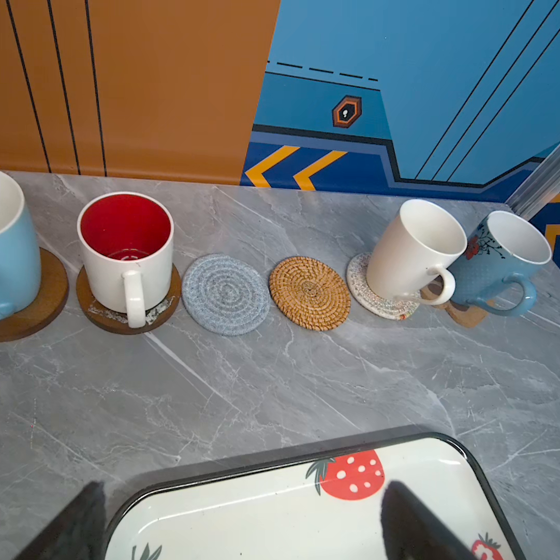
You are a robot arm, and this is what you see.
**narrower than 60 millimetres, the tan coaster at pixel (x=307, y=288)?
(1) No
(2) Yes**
(1)

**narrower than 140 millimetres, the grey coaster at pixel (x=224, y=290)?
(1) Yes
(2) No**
(1)

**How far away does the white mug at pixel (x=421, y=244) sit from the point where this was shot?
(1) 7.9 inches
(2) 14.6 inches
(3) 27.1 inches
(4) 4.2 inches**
(2)

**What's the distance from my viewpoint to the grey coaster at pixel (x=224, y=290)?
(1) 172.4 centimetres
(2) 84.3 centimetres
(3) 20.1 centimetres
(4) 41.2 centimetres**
(4)

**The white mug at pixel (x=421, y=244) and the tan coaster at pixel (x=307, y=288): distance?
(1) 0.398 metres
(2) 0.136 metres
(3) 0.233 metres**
(2)

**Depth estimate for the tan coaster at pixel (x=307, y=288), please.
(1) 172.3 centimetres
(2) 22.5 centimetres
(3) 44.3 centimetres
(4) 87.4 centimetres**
(3)

